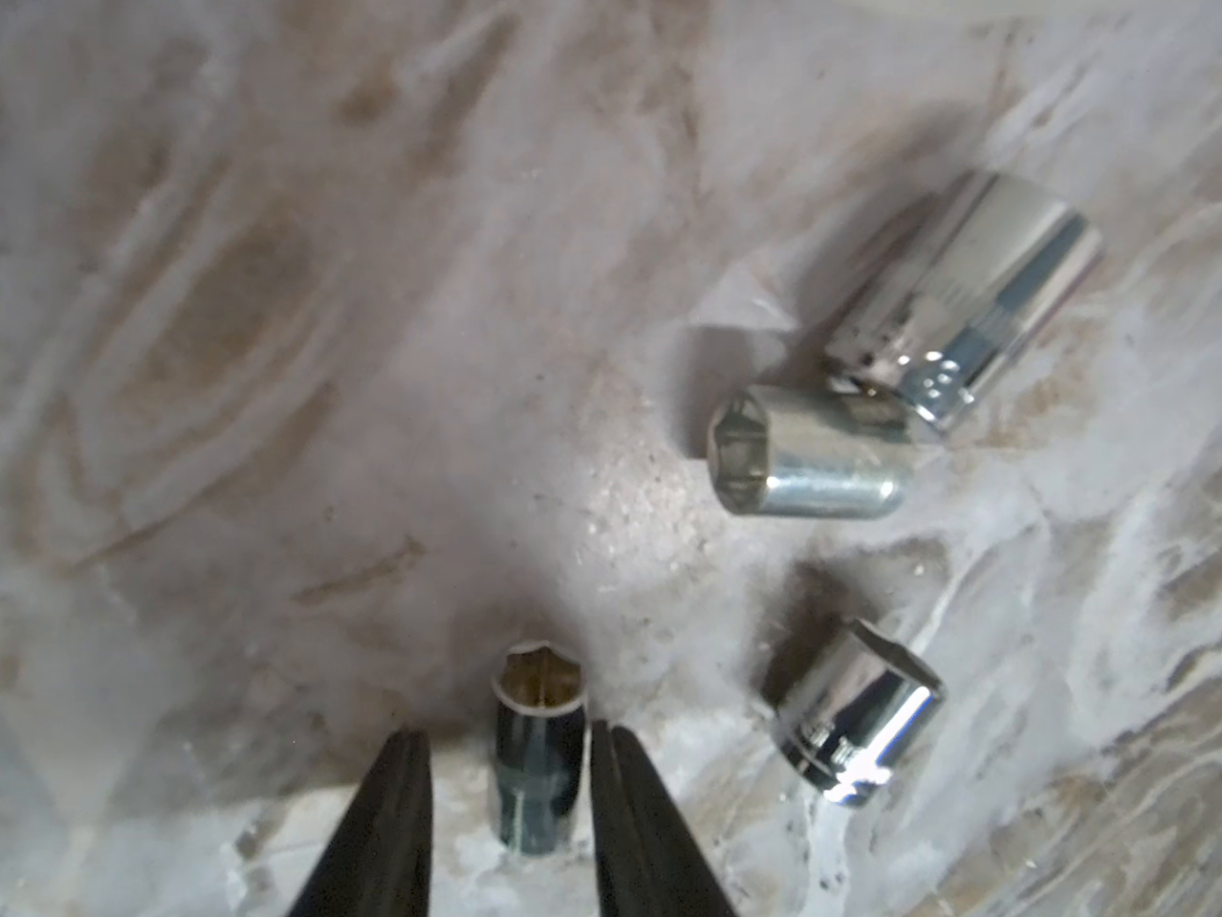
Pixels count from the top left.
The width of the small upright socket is 1.3 cm.
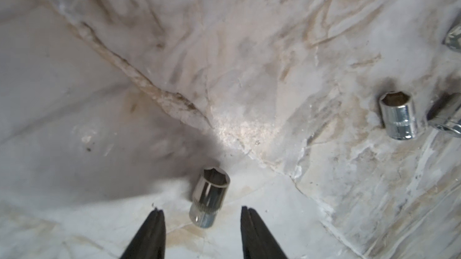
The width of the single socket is 1.5 cm.
